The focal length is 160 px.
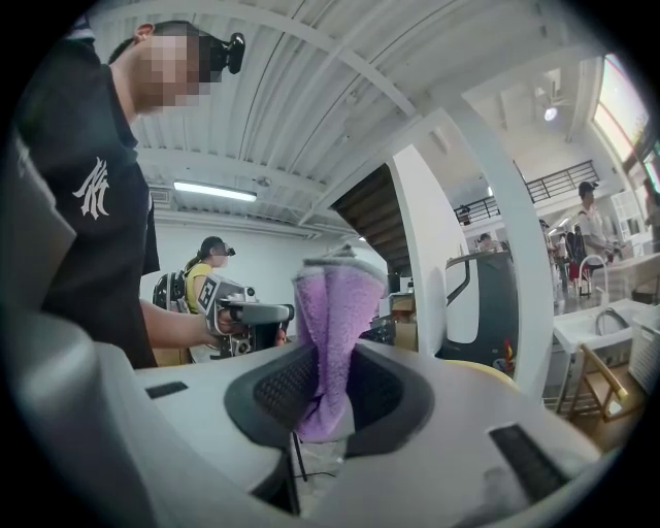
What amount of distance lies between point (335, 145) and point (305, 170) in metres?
0.583

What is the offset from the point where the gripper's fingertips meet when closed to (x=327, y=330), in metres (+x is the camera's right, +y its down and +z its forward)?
(0.005, -0.011, -0.014)

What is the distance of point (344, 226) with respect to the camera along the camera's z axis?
12.077 ft

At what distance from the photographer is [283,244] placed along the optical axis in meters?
3.553

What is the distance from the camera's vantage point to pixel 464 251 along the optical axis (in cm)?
280.0

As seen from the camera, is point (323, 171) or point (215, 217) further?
point (215, 217)

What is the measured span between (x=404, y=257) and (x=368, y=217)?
3.812 feet

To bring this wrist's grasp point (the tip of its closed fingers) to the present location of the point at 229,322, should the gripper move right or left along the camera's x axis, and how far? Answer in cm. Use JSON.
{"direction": "left", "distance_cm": 15.3}

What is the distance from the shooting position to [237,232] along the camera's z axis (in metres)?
3.039

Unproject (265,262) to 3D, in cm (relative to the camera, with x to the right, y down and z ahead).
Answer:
(-142.4, 0.1, 325.0)

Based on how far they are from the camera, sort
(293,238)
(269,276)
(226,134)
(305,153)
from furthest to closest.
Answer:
(293,238), (269,276), (305,153), (226,134)

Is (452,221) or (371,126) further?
(452,221)

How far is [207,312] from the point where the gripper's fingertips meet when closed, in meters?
0.215

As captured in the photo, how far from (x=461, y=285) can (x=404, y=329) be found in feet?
2.184

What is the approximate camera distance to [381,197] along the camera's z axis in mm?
2321

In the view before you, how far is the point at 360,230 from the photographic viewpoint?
305.7 centimetres

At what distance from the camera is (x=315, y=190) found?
7.405 ft

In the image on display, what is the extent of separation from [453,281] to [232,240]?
3.697m

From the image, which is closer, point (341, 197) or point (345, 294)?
point (345, 294)

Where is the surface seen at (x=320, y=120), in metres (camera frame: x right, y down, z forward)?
(-0.112, -1.486, 1.294)

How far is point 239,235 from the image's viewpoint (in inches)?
120.34

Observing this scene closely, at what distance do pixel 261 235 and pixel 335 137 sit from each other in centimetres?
255.7

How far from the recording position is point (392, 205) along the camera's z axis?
7.657 feet

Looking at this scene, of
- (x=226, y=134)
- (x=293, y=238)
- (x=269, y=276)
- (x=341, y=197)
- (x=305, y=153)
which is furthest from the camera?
(x=293, y=238)

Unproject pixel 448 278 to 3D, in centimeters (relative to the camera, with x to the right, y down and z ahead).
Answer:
(114.3, 16.2, 131.4)

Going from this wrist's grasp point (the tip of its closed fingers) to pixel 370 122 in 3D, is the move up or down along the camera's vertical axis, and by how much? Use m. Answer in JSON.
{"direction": "up", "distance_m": 1.567}

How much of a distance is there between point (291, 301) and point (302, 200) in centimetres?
214.7
